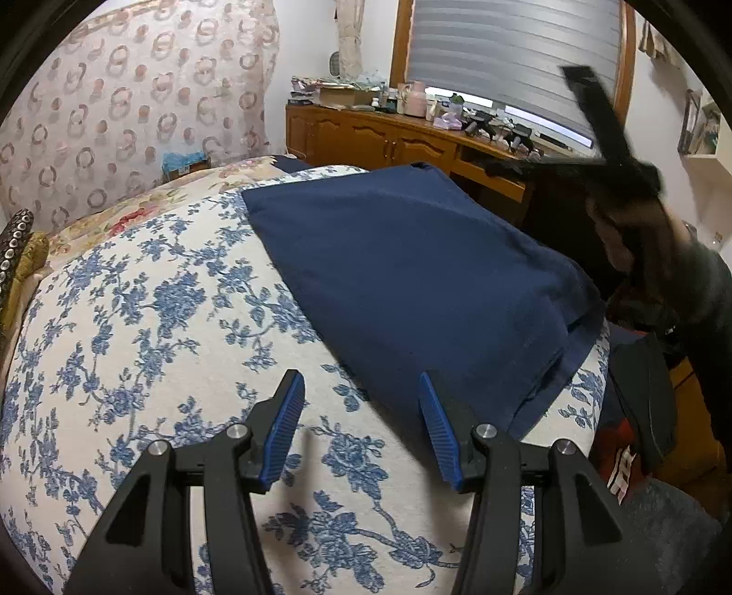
**How far into the scene is the spot at <343, 497>, counting from the camera? (in mm) Roughly is fine.**
108mm

**Please determine whether the spot at <210, 278> is closer to the camera than the spot at <305, 542>.**
no

**How far does the spot at <448, 332> lie from the point of view of this shot? (in mm) Roughly is fine.**
160mm

